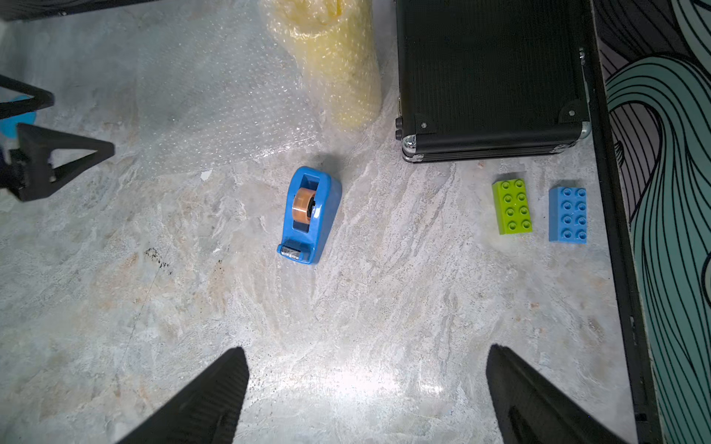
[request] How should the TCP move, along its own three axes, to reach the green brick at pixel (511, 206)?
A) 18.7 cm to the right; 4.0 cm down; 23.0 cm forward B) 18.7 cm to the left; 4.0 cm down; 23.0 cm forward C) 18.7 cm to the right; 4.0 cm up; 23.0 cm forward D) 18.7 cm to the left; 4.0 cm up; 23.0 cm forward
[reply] A
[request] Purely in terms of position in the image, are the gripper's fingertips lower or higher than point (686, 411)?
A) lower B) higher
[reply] B
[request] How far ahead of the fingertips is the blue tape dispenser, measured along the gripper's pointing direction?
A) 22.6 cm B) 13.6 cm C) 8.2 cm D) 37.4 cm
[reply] A
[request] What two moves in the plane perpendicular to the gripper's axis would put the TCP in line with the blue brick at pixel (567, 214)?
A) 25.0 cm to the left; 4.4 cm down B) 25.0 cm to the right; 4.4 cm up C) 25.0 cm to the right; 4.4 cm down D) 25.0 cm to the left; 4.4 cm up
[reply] C
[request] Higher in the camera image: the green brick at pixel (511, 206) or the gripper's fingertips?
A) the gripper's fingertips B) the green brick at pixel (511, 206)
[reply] B
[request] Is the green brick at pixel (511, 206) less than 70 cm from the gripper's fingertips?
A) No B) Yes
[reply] B
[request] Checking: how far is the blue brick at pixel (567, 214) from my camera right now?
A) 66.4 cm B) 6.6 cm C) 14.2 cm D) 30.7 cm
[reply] D
